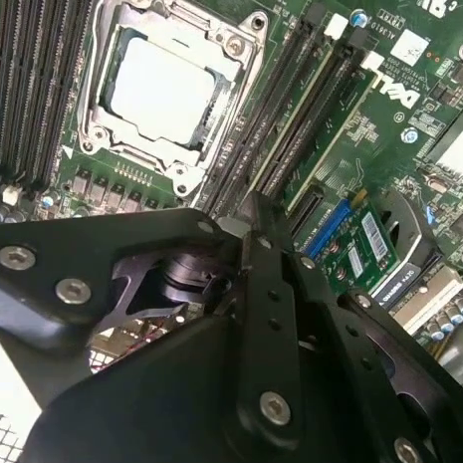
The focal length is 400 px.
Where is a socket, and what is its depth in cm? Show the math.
Position in the image: (162, 89)
Opposite edges: (81, 83), (241, 110)
Span in pixels = √((241 - 81)² + (110 - 83)²) = 162 px
Physical span ≈ 8.1 cm
Depth = focal length × physical span / span in pixels = 400 × 8.1 / 162 = 20.0 cm
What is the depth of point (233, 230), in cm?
13.6
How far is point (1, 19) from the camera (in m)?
0.182
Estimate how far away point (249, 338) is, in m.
0.079
